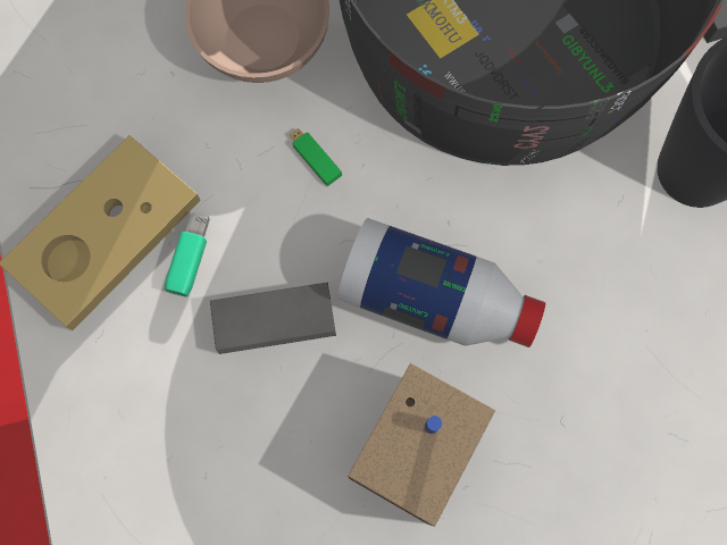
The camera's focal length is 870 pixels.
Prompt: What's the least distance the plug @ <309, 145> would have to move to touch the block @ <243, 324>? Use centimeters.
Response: 7 centimetres

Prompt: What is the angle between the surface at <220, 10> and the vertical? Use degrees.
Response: 44°

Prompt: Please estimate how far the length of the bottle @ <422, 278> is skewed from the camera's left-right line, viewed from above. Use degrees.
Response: 20°

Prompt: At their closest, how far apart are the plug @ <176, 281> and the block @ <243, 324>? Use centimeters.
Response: 2 centimetres

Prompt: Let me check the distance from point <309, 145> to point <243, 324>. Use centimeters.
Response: 13 centimetres

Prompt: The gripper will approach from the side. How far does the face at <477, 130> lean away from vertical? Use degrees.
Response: 3°

